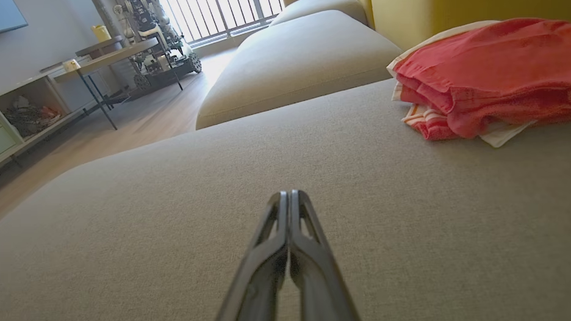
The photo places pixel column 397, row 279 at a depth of 0.7 feet.
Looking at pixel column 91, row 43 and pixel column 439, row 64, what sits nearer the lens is pixel column 439, row 64.
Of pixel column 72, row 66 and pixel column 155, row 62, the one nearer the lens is pixel column 72, row 66.
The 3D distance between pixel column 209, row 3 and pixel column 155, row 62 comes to 4.4 feet.
